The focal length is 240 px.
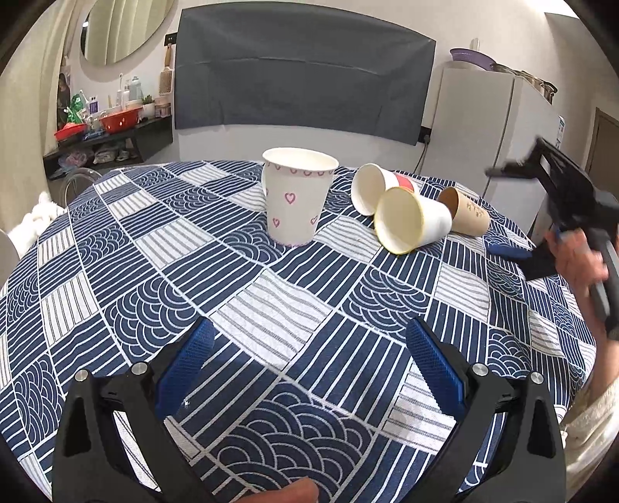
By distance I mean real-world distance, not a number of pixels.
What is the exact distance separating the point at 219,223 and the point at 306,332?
0.574ft

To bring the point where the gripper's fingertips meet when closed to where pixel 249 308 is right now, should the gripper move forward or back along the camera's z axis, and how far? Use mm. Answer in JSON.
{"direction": "forward", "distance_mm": 51}

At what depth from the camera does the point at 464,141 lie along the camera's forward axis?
0.773 meters

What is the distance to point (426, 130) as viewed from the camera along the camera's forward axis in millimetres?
986

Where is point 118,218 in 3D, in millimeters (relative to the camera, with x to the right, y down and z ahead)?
(-266, -46, 255)

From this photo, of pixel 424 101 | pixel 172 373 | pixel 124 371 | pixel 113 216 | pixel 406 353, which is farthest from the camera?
pixel 424 101

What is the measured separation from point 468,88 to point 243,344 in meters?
1.181

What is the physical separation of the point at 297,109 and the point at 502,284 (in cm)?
96.0

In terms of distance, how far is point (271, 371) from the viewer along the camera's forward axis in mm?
142

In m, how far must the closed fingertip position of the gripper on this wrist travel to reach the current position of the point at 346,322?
0.064

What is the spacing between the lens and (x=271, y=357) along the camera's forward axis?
0.491ft

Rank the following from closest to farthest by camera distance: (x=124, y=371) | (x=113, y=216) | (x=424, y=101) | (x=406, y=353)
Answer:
(x=124, y=371), (x=406, y=353), (x=113, y=216), (x=424, y=101)

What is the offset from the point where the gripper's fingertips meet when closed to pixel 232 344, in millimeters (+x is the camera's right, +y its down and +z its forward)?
(-53, 31, 23)

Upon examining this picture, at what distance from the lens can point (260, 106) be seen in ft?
2.800

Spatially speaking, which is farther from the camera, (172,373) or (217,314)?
(217,314)

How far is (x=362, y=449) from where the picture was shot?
0.102 m

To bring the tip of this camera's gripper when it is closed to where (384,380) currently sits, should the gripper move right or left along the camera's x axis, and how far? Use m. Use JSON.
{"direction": "right", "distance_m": 0.054}

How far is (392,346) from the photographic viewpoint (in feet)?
0.546

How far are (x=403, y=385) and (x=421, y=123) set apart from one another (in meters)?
1.217

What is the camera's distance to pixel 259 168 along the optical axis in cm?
43.4

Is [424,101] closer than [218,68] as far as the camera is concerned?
No

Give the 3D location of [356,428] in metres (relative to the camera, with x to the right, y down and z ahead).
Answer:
(0.030, 0.108, 0.114)

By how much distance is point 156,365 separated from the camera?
0.067m

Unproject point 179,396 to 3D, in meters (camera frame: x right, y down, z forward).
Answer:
(-0.049, 0.055, 0.068)

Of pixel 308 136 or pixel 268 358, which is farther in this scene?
pixel 308 136

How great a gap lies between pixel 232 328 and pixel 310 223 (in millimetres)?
128

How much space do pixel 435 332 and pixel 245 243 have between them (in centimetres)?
20.8
